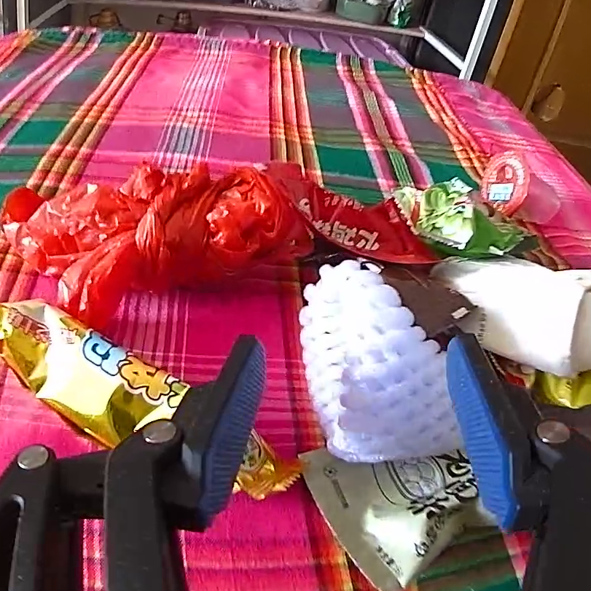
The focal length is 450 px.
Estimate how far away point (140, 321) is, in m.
0.162
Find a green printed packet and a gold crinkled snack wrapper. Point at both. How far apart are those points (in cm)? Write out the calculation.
Green printed packet: at (455, 216), depth ≈ 19.5 cm
Gold crinkled snack wrapper: at (91, 369), depth ≈ 11.8 cm
Difference across the image ≈ 13.6 cm
Depth difference = 19.5 − 11.8 = 7.7 cm
Straight-line distance = √(difference across the image² + depth difference²) = √(13.6² + 7.7²) = 15.6 cm
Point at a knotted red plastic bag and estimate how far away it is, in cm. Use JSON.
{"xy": [157, 230], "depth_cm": 14.8}
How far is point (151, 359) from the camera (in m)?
0.150
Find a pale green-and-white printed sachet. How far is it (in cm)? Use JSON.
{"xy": [404, 522], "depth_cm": 11.5}
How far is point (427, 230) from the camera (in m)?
0.208
